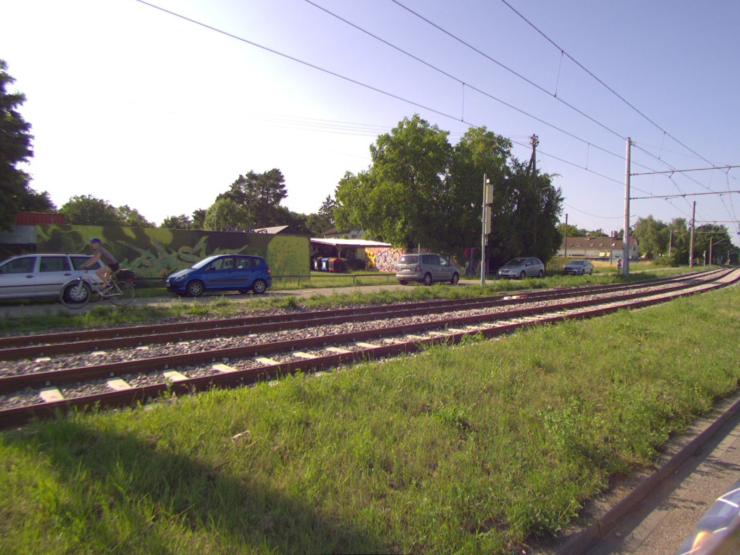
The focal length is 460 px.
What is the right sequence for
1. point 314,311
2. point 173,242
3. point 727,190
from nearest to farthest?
point 314,311
point 173,242
point 727,190

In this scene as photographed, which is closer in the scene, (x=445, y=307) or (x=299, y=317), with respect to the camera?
(x=299, y=317)

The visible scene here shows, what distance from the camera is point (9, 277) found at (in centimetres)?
1260

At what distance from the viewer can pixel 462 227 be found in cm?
3743

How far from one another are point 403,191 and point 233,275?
20.7 m

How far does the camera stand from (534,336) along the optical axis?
6703 millimetres

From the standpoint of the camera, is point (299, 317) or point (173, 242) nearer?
point (299, 317)

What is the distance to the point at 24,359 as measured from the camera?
6.39 m

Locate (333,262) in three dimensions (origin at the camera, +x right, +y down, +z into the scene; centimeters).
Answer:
(-365, -142, 4620)

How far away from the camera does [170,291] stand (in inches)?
638

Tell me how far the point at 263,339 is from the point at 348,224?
35.7 metres

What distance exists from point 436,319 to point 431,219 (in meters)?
26.8

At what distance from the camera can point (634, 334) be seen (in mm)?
7338

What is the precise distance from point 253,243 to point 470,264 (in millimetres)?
18497

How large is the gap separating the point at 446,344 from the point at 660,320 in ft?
15.5

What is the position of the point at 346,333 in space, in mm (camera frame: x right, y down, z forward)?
(-407, 927, 7966)

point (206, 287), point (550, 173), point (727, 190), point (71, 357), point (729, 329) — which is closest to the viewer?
point (71, 357)

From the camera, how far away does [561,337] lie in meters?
6.52

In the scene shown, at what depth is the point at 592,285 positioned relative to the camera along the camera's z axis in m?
23.8

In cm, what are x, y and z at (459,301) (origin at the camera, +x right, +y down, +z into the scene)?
(305, 80, 1569)

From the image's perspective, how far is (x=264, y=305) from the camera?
470 inches

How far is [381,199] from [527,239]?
44.4ft

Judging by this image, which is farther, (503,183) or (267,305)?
(503,183)
